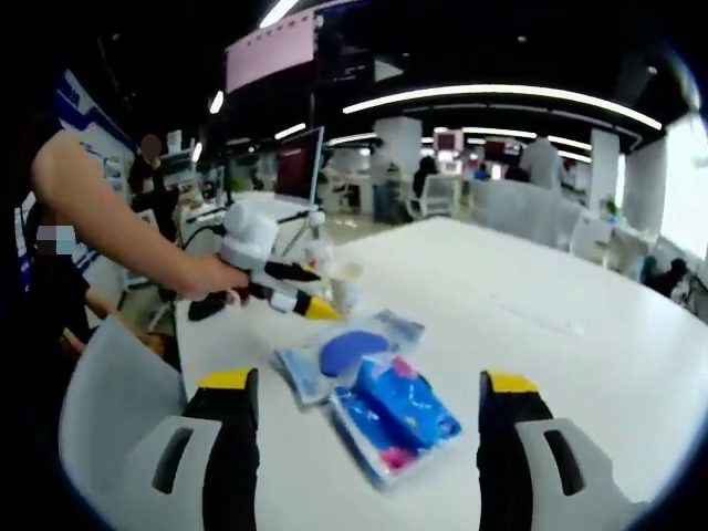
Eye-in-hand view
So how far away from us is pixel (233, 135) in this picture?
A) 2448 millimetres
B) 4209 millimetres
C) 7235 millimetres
B

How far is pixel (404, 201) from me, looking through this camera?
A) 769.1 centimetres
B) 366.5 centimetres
B

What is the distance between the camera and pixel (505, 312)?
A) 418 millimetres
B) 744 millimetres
A

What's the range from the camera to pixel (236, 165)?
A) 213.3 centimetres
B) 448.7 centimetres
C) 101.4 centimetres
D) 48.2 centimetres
B

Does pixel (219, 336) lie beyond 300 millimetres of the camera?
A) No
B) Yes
B

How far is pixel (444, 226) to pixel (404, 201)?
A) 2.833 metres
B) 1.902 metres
A

